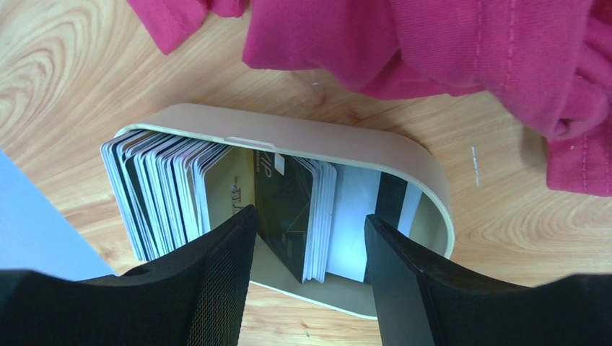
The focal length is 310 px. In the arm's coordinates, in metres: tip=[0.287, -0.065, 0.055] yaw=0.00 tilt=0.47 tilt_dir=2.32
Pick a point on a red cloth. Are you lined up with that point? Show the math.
Red cloth: at (400, 48)
Where the gripper would land: (314, 207)
Gap right in the picture ≈ 0.032 m
Gap up in the picture ≈ 0.079 m
Picture right, in the arm's axes = (cos(yaw), sin(yaw)) = (cos(0.00), sin(0.00)) = (1.000, 0.000)
Picture up, in the arm's axes = (-sin(yaw), cos(yaw)) = (0.000, 1.000)
Move = gap right · picture right + gap up · picture up = 0.032 · (1.000, 0.000) + 0.079 · (0.000, 1.000) = (0.032, 0.079) m
New position = tip + move = (0.287, -0.065) + (0.032, 0.079) = (0.319, 0.014) m
Length of the move = √(0.032² + 0.079²) = 0.085 m
Lined up (within 0.02 m)? 0.085 ≥ 0.02, so no
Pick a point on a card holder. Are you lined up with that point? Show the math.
Card holder: at (377, 151)
Where the gripper would land: (314, 207)
Gap right in the picture ≈ 0.026 m
Gap up in the picture ≈ 0.033 m
Picture right, in the arm's axes = (cos(yaw), sin(yaw)) = (cos(0.00), sin(0.00)) = (1.000, 0.000)
Picture up, in the arm's axes = (-sin(yaw), cos(yaw)) = (0.000, 1.000)
Move = gap right · picture right + gap up · picture up = 0.026 · (1.000, 0.000) + 0.033 · (0.000, 1.000) = (0.026, 0.033) m
New position = tip + move = (0.287, -0.065) + (0.026, 0.033) = (0.313, -0.032) m
Length of the move = √(0.026² + 0.033²) = 0.042 m
Lined up (within 0.02 m)? 0.042 ≥ 0.02, so no
